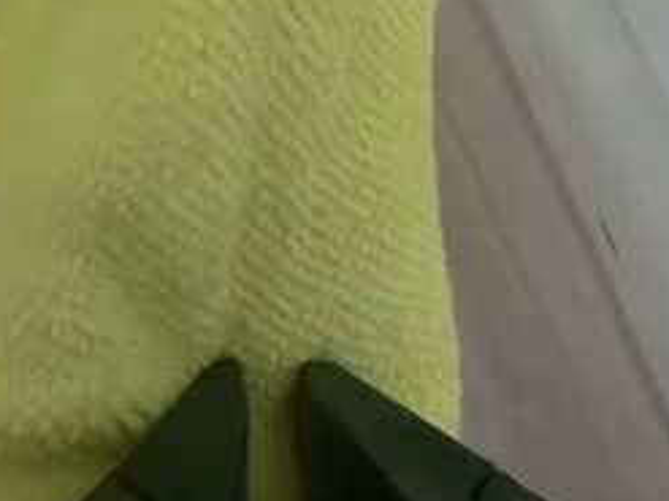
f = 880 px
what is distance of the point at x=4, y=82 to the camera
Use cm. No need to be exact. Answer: 12 cm.
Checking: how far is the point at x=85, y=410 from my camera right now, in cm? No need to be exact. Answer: I'd estimate 10 cm.
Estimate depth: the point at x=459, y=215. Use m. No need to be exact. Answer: 0.13 m or so.
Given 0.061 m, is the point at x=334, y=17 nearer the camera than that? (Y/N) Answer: N
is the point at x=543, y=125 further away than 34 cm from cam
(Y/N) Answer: N
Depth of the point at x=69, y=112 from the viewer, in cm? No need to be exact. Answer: That's 10 cm.
